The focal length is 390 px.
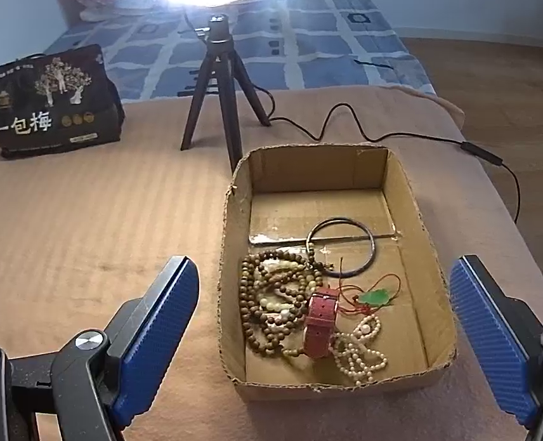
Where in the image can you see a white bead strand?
[365, 354]

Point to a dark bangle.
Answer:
(340, 238)

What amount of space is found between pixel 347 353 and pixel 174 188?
0.981 ft

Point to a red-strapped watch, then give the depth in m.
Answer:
[321,322], 0.282 m

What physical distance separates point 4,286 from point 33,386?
41.9 centimetres

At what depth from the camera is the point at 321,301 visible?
29.3cm

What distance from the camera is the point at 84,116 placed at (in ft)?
1.73

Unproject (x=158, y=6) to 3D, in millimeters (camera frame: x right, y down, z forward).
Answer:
(-374, -644, 1047)

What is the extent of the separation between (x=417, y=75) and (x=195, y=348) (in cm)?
63.5

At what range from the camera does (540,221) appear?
0.81 meters

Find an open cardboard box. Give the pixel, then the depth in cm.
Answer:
(399, 192), 39.1 cm

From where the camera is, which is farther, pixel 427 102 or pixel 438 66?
pixel 438 66

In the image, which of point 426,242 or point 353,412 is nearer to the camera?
point 353,412

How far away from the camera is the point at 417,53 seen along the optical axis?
4.852 feet

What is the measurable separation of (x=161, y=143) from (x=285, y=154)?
22.6cm

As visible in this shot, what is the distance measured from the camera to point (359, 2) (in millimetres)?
1042

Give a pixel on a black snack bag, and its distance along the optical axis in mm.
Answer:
[44,103], 513 mm

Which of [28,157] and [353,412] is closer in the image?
[353,412]

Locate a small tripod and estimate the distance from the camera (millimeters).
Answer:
(229, 107), 453 millimeters

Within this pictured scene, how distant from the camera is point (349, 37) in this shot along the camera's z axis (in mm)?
845

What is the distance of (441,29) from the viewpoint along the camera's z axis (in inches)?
61.82

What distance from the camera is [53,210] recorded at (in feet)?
1.55

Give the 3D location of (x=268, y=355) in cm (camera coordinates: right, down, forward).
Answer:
(-0.5, 11.7, 32.6)
